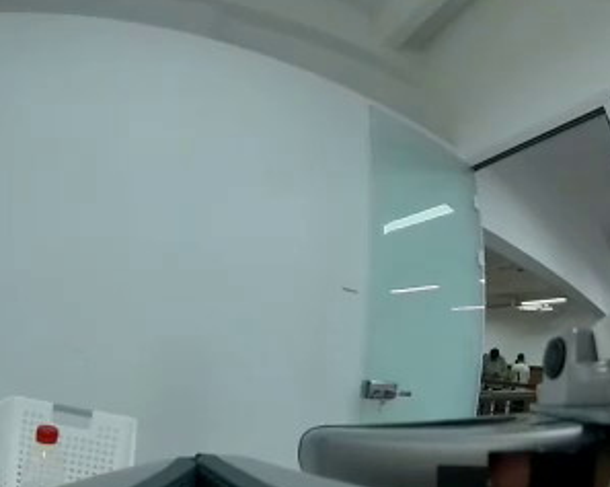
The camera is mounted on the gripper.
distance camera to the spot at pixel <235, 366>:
104.8 centimetres
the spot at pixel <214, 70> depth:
134.2 centimetres
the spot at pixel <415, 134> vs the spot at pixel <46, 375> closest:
The spot at pixel <46, 375>
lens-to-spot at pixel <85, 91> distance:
100.3 centimetres
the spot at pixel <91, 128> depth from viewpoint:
98.1 centimetres
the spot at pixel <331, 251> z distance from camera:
140.0 centimetres
